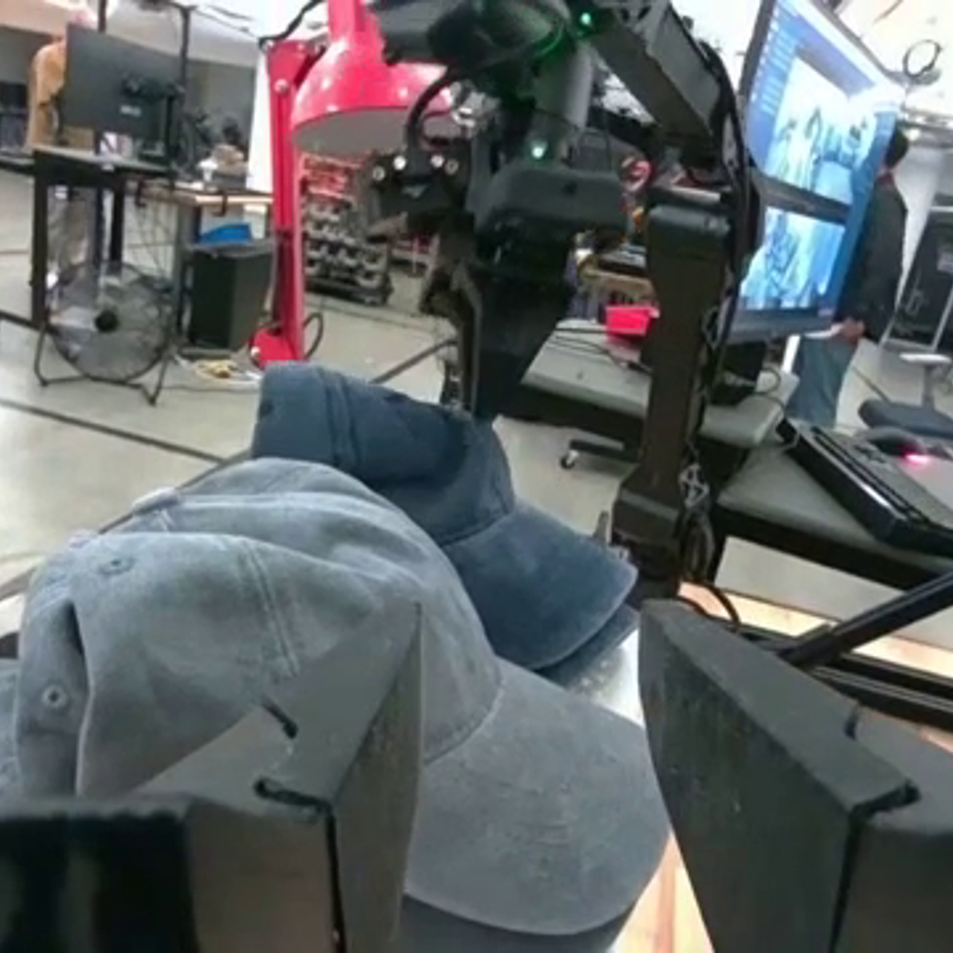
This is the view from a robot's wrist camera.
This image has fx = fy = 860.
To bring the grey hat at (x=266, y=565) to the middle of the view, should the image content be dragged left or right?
Right
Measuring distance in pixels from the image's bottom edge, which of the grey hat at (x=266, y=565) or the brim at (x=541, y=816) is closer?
The brim
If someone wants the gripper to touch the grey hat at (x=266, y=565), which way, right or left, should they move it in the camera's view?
Left
